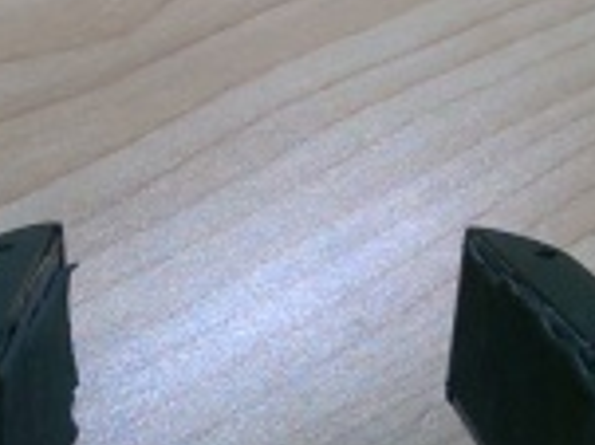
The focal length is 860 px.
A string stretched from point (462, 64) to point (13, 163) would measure 0.085 meters.
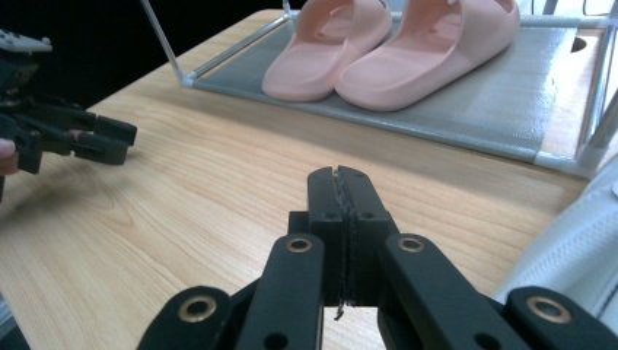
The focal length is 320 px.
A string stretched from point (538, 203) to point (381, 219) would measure 0.196 meters.
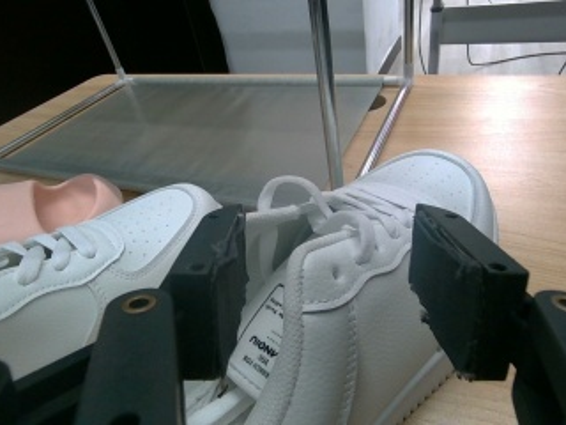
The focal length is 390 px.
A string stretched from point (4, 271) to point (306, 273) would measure 0.152 meters.
